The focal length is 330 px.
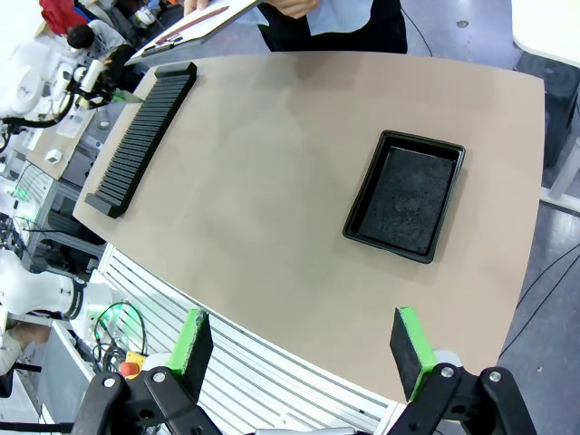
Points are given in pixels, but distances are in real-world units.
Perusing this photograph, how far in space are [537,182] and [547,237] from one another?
90.3 cm

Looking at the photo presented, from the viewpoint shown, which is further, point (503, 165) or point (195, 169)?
point (195, 169)

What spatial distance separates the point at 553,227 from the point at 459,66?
3.103 feet

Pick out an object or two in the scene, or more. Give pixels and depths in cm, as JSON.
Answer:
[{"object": "rack", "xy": [145, 127], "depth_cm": 83.9}, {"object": "table", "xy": [272, 181], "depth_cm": 60.6}, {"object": "shallow black rectangular plastic tray", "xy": [405, 195], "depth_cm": 47.5}]

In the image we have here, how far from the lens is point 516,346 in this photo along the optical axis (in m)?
0.955

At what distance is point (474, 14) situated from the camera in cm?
155.7

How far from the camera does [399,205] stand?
0.475 m

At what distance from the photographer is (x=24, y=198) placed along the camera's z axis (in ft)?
5.509

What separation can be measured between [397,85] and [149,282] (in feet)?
2.666

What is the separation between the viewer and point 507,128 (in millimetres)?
439

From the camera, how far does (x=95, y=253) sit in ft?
6.050

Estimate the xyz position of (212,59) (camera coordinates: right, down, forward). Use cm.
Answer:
(-23.0, -48.0, 85.4)

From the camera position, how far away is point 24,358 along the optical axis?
200.1cm

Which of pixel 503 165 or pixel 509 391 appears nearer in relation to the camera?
pixel 509 391

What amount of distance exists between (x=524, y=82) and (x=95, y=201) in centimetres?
104.1

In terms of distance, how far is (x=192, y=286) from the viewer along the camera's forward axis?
0.609 metres

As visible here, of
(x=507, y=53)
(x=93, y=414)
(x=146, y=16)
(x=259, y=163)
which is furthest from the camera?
(x=146, y=16)

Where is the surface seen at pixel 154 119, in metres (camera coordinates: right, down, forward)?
(-0.384, -0.293, 0.833)
